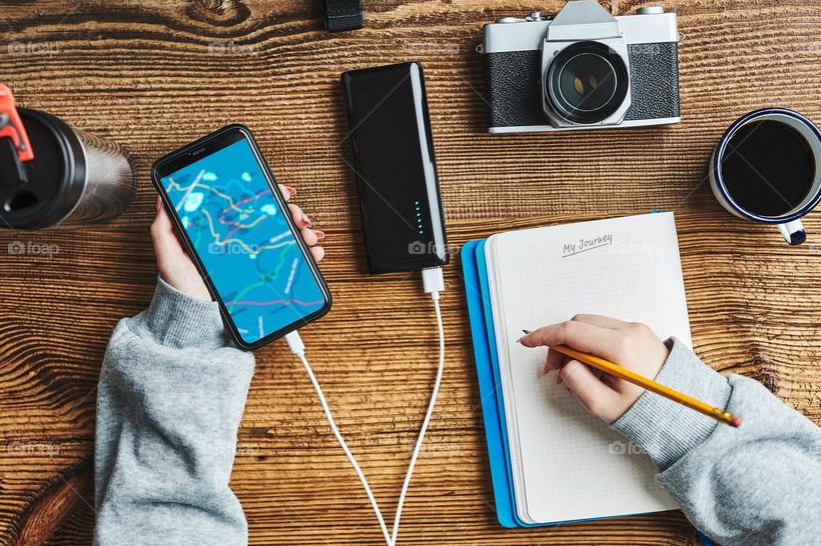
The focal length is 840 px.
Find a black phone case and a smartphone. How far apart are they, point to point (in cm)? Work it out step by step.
Black phone case: at (197, 259), depth ≈ 58.3 cm
Smartphone: at (241, 236), depth ≈ 58.4 cm
Difference in the image plane ≈ 3.4 cm
Depth difference = 58.4 - 58.3 = 0.1 cm
Total distance = √(difference in the image plane² + depth difference²) = √(3.4² + 0.1²) = 3.4 cm
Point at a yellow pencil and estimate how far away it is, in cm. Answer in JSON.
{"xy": [650, 384], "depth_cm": 53.1}
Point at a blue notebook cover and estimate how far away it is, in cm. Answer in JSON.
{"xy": [494, 384], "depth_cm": 60.8}
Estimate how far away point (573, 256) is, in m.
0.607
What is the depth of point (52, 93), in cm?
61.8
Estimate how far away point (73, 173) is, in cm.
50.2
